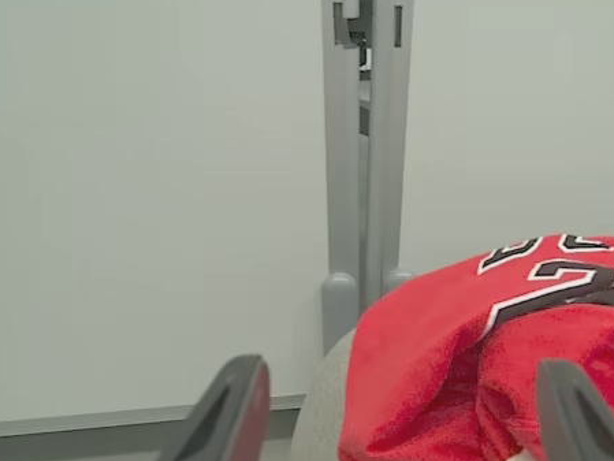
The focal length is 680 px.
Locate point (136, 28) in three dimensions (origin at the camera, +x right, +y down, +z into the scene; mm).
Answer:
(-142, -168, 613)

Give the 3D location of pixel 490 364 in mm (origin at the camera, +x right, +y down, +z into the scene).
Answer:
(75, 55, 263)

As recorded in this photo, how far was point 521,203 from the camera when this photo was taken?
2.305 ft

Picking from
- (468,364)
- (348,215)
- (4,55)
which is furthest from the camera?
(348,215)

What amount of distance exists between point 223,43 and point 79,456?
509mm

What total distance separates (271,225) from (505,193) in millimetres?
246

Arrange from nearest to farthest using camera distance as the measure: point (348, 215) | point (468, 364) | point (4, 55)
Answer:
point (468, 364) < point (4, 55) < point (348, 215)

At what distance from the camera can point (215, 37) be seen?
0.621 metres

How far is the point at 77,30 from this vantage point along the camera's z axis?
60.9cm

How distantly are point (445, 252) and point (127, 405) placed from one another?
39.4 centimetres

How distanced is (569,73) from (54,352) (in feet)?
1.961

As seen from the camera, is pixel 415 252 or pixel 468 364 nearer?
pixel 468 364

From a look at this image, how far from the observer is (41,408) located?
2.467 feet

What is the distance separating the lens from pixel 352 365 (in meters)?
0.342

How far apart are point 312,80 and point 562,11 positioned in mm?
241

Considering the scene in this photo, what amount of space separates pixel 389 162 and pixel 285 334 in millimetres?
222

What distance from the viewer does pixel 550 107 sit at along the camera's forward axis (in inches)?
26.24

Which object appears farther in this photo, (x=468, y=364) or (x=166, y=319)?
(x=166, y=319)

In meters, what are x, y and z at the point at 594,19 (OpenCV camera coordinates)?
(0.272, -0.198, 0.636)

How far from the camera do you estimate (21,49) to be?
611 millimetres

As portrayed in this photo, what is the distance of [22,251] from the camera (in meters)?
0.679

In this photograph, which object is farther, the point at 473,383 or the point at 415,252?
the point at 415,252

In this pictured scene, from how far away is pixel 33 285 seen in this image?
0.694m
